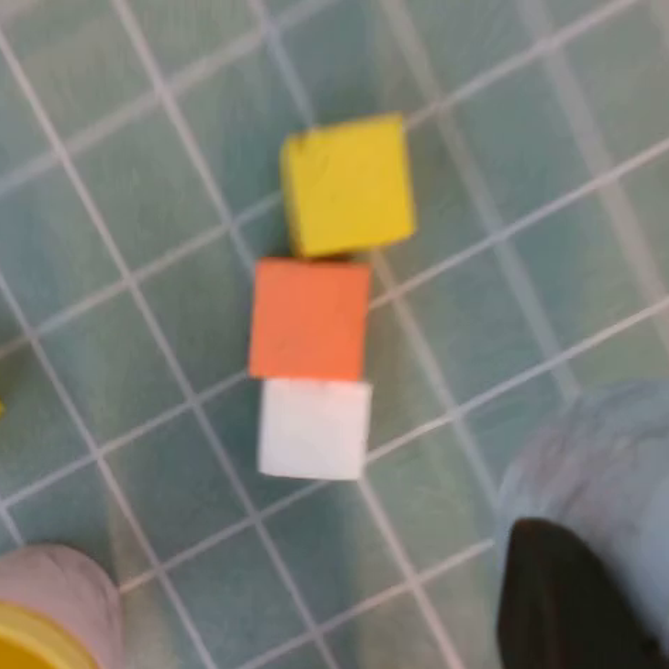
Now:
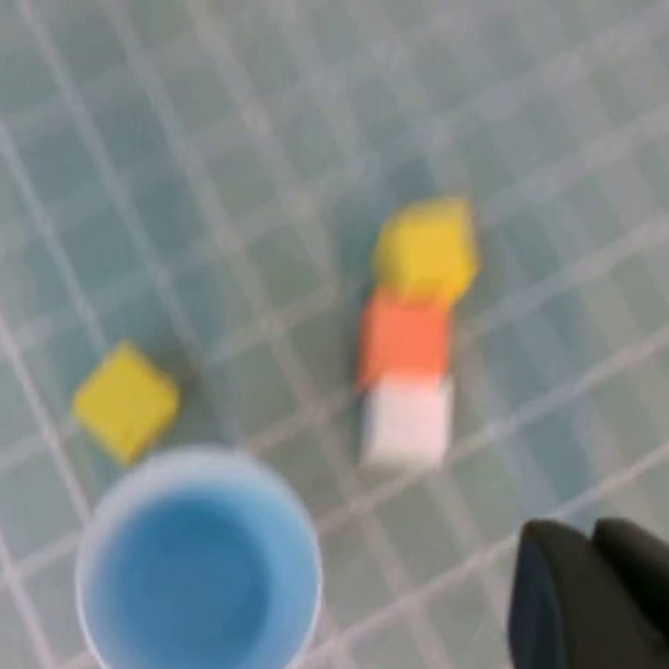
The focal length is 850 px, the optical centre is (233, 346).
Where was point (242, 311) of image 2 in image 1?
[90, 259]
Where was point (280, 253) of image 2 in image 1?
[144, 168]
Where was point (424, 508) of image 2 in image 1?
[341, 521]
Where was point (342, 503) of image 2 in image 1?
[231, 517]
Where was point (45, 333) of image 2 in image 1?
out of view
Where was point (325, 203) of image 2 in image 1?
[211, 86]
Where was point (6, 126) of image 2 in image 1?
out of view
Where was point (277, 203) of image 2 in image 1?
[138, 89]
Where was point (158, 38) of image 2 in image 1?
out of view
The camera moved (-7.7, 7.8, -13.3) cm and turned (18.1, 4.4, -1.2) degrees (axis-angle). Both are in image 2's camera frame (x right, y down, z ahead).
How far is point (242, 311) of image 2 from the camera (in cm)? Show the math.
Match in image 1: (90, 259)
Lens distortion: small
Without the rotation = (90, 259) rotated by (-18.1, -4.4, 1.2) degrees = (17, 528)
Parallax in x = 17 - 242 = -225 px
Pixels from centre = 17 - 233 = -216 px
Depth = (focal length * move right - pixels from centre * move ahead) / parallax = (850 * (-7.7) - (-216) * (-13.3)) / (-225) = (-6545 - 2872.8) / (-225) = -9417.8 / (-225) = 41.9 cm
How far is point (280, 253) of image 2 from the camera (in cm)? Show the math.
Match in image 1: (144, 168)
Lens distortion: small
Without the rotation = (144, 168) rotated by (-18.1, -4.4, 1.2) degrees = (80, 437)
Parallax in x = 80 - 280 = -200 px
Pixels from centre = 80 - 233 = -153 px
Depth = (focal length * move right - pixels from centre * move ahead) / parallax = (850 * (-7.7) - (-153) * (-13.3)) / (-200) = (-6545 - 2034.9) / (-200) = -8579.9 / (-200) = 42.9 cm
